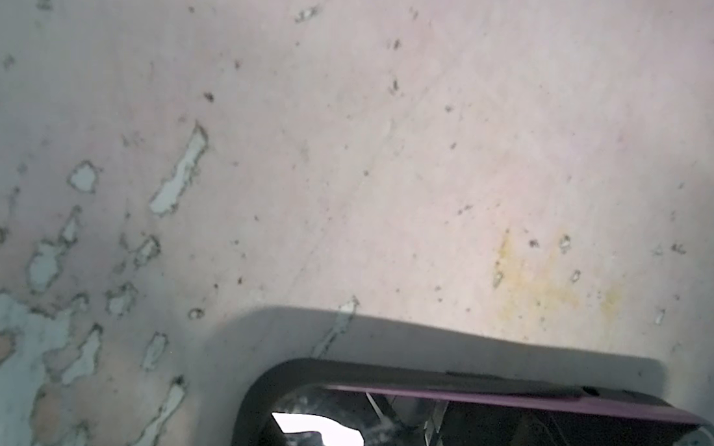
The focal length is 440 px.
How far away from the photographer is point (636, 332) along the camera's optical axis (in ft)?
0.495

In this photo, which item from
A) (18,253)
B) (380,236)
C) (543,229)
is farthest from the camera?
(543,229)

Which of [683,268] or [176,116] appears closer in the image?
[176,116]

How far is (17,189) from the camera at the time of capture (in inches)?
2.42

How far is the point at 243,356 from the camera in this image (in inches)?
3.29

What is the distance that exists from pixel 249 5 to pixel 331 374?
6.7 cm

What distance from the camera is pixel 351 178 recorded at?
9.4cm

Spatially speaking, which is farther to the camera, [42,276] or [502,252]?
[502,252]

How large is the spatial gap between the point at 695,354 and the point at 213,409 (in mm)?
165

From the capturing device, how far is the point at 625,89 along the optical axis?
13.4 cm

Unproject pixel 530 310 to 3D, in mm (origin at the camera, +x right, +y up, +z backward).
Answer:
(44, -23, -126)

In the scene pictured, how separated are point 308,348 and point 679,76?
0.121 meters

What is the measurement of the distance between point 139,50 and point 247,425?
0.067 m

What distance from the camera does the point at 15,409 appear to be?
2.43 inches

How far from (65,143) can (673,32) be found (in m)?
0.148

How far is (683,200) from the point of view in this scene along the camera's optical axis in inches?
6.02

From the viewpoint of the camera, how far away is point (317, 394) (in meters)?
0.084

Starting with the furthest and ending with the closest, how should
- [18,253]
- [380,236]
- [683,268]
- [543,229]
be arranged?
[683,268] → [543,229] → [380,236] → [18,253]

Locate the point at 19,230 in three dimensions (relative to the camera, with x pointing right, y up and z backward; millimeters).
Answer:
(-54, -1, -62)

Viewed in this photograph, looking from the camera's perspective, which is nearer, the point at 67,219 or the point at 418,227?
the point at 67,219

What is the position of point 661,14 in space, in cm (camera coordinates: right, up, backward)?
(7.2, 4.6, -13.7)

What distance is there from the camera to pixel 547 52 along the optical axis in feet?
0.389
